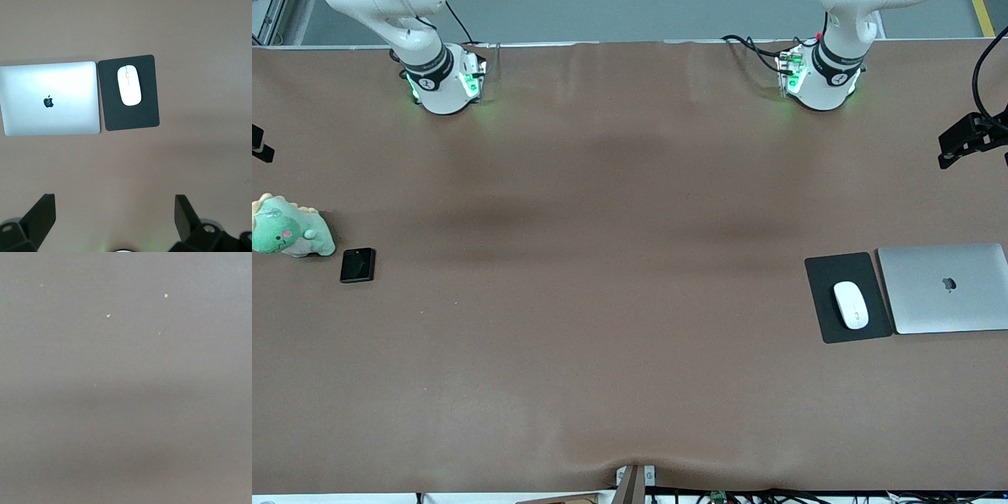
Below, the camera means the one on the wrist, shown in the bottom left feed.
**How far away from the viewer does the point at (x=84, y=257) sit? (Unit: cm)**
62.9

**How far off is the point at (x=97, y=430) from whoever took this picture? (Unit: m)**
0.658

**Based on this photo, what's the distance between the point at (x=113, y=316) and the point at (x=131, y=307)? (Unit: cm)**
2.7

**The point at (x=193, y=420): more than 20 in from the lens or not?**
Yep

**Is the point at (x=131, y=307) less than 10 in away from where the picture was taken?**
Nope

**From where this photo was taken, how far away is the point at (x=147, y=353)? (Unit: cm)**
62.9

